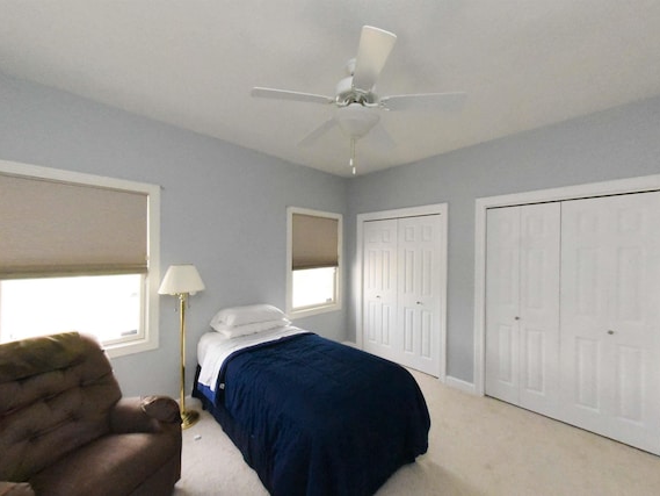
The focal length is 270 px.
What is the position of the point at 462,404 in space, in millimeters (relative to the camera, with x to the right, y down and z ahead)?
(1324, 1564, 2707)

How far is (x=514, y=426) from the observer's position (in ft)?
7.77

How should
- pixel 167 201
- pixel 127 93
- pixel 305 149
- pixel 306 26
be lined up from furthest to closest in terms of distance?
pixel 305 149 > pixel 167 201 > pixel 127 93 > pixel 306 26

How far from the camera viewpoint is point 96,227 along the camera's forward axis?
2.17m

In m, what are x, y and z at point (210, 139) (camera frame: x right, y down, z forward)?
(-1.23, -1.11, 2.80)

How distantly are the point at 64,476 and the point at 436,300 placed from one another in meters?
3.22

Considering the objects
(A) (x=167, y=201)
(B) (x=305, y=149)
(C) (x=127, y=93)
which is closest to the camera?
(C) (x=127, y=93)

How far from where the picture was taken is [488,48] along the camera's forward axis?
5.03 feet

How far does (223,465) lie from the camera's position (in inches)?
75.9

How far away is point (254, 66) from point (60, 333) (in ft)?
6.87

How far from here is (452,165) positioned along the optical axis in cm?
310

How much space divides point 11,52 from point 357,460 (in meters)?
3.16

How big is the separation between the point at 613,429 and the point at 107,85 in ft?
15.5

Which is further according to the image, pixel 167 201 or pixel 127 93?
pixel 167 201

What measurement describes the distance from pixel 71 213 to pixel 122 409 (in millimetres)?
1481

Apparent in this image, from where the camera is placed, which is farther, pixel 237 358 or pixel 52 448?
pixel 237 358

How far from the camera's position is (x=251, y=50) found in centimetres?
159

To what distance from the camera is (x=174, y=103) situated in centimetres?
218

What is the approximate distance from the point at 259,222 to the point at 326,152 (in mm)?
1132

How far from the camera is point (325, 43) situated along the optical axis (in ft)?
4.98

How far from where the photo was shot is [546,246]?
2.50m

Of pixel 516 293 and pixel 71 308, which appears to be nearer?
pixel 71 308

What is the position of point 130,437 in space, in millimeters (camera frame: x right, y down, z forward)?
(-1145, 1085, 1567)
